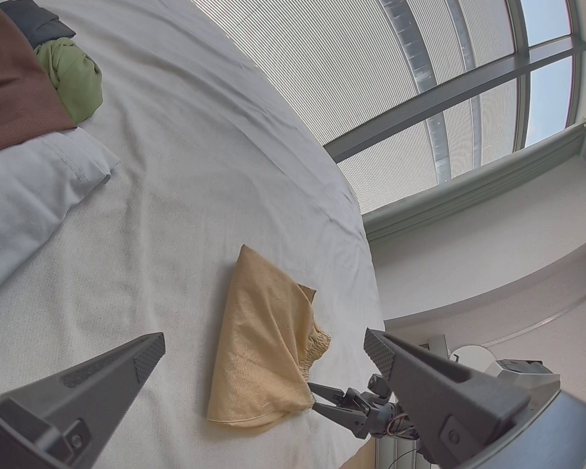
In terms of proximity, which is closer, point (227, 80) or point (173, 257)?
point (173, 257)

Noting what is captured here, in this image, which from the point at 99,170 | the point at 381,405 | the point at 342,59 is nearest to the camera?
the point at 99,170

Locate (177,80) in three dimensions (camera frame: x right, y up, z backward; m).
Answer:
(-0.221, 0.311, -0.325)

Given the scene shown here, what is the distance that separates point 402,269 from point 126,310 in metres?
2.15

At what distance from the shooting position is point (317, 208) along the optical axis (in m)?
0.73

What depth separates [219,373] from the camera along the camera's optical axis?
0.21 meters

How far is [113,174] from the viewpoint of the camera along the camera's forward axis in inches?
7.59

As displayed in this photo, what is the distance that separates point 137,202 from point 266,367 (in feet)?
0.88

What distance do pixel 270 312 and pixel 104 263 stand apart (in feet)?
0.69

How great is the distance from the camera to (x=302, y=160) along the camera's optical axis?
2.595 ft

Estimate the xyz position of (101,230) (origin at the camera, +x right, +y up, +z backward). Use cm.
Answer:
(-19.9, 0.3, -16.9)

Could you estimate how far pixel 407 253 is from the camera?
195.2 centimetres

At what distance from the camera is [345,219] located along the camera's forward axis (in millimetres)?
1038

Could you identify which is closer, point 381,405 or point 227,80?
point 381,405

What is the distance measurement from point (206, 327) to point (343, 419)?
0.23m

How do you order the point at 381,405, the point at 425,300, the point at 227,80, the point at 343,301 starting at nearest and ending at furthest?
the point at 381,405
the point at 227,80
the point at 343,301
the point at 425,300

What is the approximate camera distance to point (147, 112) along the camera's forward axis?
251 millimetres

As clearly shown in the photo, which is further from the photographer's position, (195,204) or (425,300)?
(425,300)

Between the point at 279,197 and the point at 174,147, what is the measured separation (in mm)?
283

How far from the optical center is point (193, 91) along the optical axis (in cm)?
36.0

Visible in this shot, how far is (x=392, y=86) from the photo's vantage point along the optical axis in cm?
111.3

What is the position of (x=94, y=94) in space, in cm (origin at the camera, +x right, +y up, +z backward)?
(-22.9, 16.9, -15.5)

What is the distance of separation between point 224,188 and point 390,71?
131.2 centimetres
